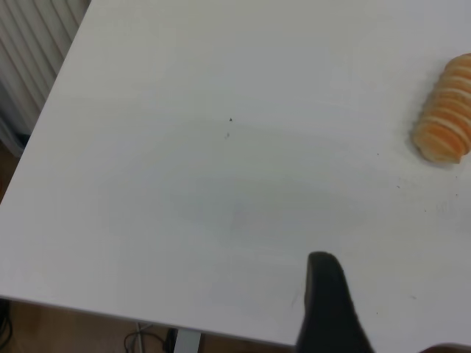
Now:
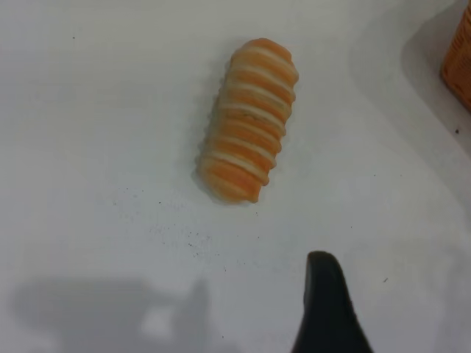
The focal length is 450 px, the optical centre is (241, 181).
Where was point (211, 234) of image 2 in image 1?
[417, 181]
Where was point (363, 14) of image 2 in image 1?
out of view
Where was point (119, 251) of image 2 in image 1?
[347, 180]
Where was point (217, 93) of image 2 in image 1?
[429, 91]
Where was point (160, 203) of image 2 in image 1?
[379, 155]
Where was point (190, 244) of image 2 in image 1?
[399, 185]
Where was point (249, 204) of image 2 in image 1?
[452, 165]
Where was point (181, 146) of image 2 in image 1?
[398, 122]
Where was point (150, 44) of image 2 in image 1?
[381, 57]
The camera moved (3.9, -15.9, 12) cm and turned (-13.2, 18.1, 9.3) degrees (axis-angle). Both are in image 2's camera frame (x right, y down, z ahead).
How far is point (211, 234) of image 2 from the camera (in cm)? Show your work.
Same point in image 1: (417, 181)
Lens distortion: small
With the camera's turn undone = (417, 181) rotated by (13.2, -18.1, -9.3) degrees = (259, 62)
Shift in y = 62 − 234 = -172 px
Pixels from centre = 62 − 181 = -119 px
Depth = (focal length × move down − pixels from centre × move ahead) ÷ shift = (450 × (-15.9) − (-119) × 12) ÷ (-172) = (-7155 − (-1428)) ÷ (-172) = -5727 ÷ (-172) = 33.3 cm
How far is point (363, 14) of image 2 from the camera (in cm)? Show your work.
Same point in image 1: out of view, so can't triangulate
Estimated depth ≈ 42.0 cm
